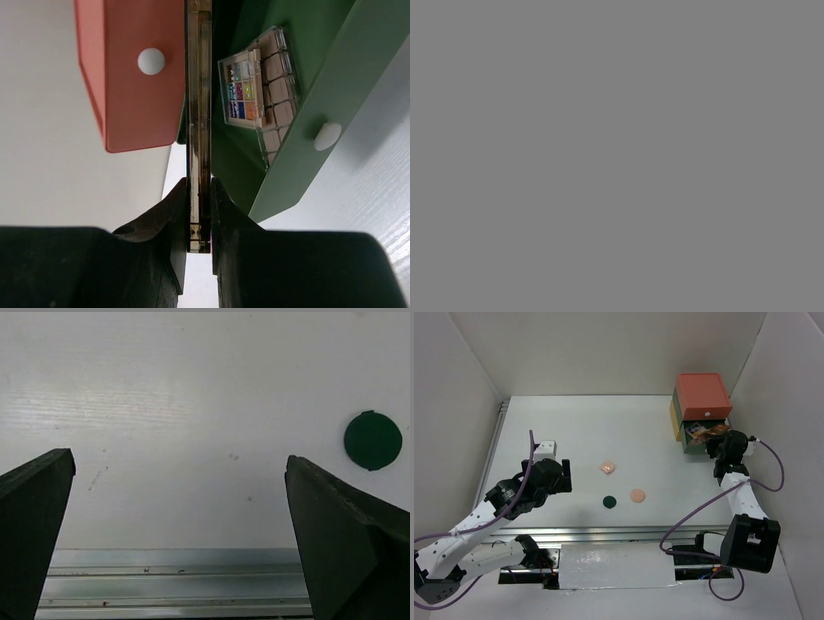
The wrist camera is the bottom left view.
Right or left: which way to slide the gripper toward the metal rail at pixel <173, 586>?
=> left
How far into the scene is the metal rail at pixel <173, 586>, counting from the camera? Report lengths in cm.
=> 36.3
